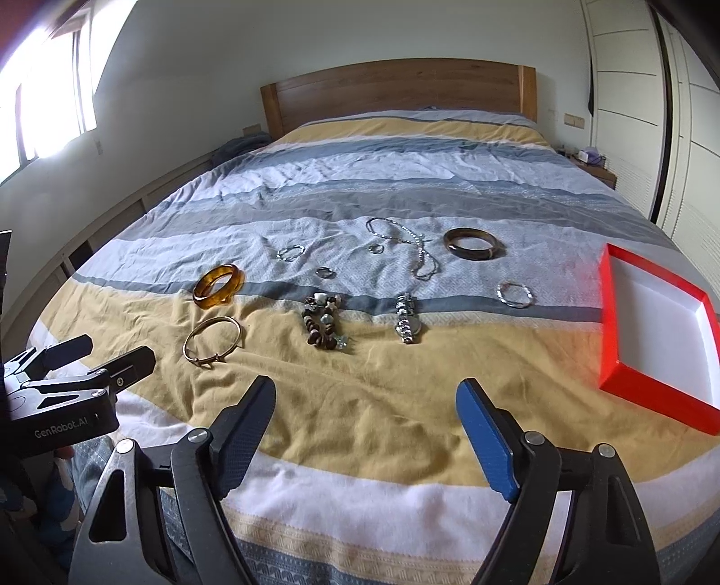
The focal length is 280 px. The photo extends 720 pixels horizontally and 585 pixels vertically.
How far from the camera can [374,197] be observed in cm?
50.4

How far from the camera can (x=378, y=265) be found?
0.332 m

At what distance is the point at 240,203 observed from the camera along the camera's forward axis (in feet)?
2.037

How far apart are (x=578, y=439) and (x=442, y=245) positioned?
276 millimetres

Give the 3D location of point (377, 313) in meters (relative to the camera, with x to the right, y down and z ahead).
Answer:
(0.011, 0.007, 0.272)

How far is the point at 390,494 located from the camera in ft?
0.475

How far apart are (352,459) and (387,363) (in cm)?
8.4

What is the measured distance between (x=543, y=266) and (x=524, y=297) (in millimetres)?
72

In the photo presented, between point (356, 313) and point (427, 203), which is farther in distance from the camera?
point (427, 203)

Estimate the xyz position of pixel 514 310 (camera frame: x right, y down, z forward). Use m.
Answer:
(0.146, 0.004, 0.246)

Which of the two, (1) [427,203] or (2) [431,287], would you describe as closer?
(2) [431,287]

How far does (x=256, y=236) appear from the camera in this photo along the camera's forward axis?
16.99 inches

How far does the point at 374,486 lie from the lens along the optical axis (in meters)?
0.152

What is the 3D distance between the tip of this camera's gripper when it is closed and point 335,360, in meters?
0.107

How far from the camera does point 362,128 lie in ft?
3.983

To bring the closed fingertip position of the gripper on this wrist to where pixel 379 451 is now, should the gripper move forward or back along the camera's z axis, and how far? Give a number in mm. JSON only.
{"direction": "forward", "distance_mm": 40}

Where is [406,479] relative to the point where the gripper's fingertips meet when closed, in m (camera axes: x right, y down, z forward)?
(0.025, 0.075, 0.023)

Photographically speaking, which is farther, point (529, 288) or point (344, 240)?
point (344, 240)

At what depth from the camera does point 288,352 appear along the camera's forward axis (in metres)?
0.243

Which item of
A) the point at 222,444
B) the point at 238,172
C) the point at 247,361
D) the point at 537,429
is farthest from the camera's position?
the point at 238,172

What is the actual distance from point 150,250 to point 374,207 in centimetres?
52.7

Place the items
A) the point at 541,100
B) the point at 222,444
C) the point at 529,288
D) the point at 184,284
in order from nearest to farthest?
the point at 222,444, the point at 529,288, the point at 184,284, the point at 541,100

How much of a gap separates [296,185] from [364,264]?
45.5 cm

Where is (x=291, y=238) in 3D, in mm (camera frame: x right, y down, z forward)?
(-116, -105, 410)

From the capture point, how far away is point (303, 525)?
0.124m

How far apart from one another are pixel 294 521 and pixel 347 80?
6.585ft

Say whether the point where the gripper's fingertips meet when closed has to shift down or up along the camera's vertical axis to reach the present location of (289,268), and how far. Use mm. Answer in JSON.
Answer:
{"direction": "up", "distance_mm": 85}
